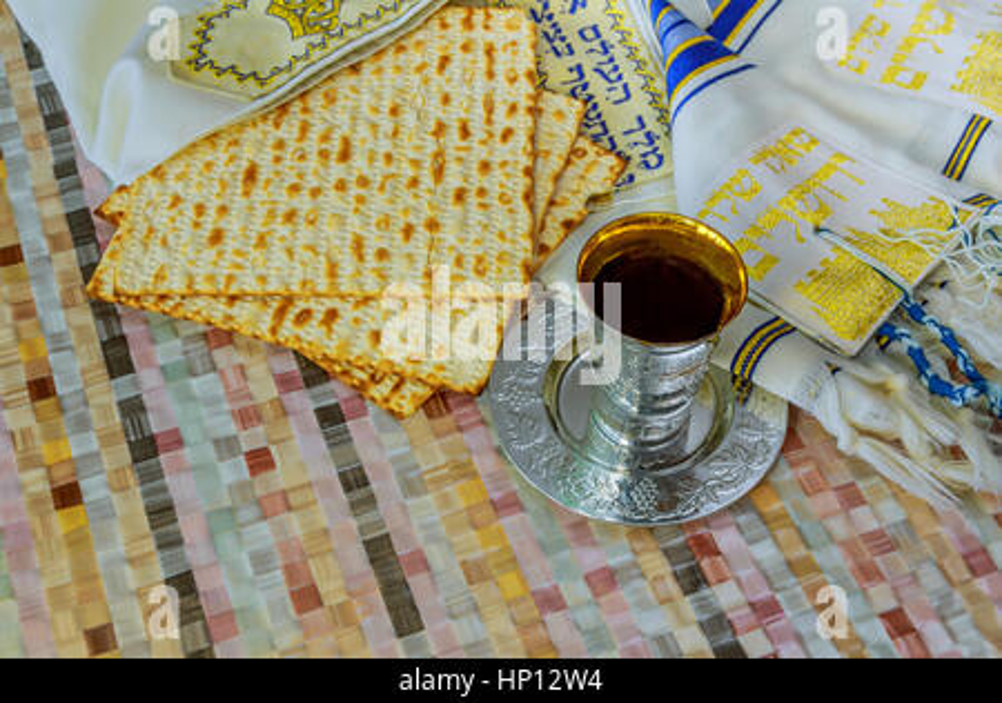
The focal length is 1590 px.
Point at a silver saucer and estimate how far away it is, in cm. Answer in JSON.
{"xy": [600, 488], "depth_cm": 68.3}
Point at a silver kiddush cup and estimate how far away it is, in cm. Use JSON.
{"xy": [655, 368], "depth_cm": 64.4}
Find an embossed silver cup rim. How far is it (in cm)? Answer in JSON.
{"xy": [675, 245], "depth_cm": 66.1}
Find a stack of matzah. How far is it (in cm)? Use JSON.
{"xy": [370, 212], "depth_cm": 74.0}
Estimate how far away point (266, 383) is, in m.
0.724
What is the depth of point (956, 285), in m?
0.725
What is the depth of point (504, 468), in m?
0.700
